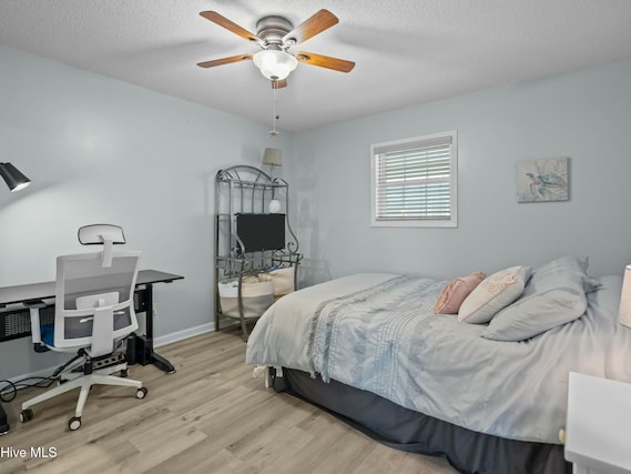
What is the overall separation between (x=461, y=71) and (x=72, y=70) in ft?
10.4

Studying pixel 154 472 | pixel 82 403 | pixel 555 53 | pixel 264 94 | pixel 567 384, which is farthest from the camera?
pixel 264 94

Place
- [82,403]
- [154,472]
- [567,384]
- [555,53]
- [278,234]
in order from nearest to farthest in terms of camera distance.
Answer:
[567,384] → [154,472] → [82,403] → [555,53] → [278,234]

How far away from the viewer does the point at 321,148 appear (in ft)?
14.8

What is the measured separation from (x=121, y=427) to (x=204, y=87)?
9.11 ft

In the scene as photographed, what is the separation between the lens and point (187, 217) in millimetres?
3623

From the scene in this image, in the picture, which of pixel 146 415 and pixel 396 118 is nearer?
pixel 146 415

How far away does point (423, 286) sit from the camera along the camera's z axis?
3042mm

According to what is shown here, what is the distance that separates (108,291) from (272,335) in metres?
1.11

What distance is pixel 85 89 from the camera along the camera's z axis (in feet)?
9.43

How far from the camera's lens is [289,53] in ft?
7.49

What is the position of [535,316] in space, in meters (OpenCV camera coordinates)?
(1.01, 0.37, 1.62)

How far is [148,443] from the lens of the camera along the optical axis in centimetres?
191

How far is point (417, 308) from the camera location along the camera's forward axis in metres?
2.35

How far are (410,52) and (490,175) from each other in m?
1.42

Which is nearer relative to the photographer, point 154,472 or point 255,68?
point 154,472

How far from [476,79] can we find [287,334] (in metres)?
2.68

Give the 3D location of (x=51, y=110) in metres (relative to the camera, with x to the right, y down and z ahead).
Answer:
(-2.07, -0.99, 2.70)

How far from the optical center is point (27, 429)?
2034mm

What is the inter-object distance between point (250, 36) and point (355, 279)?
7.26 ft

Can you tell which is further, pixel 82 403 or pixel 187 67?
pixel 187 67

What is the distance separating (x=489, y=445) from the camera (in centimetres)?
165

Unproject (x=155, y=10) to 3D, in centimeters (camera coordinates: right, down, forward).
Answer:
(-94, -133, 203)
